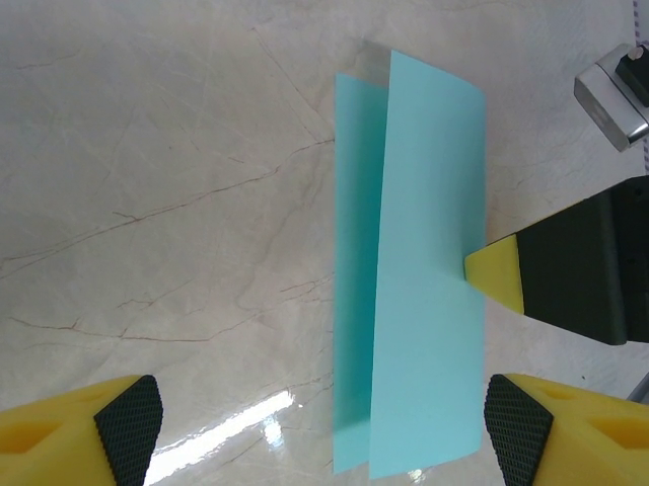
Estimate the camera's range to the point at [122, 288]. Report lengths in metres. I'd say 0.133 metres.
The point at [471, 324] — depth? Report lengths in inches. I'd say 8.5 inches.
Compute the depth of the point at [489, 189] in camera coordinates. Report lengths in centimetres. Approximately 26.8 centimetres.
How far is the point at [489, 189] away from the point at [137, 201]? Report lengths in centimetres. Approximately 22.2 centimetres.
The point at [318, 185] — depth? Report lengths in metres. 0.182 metres, roughly.
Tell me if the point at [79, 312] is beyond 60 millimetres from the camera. yes
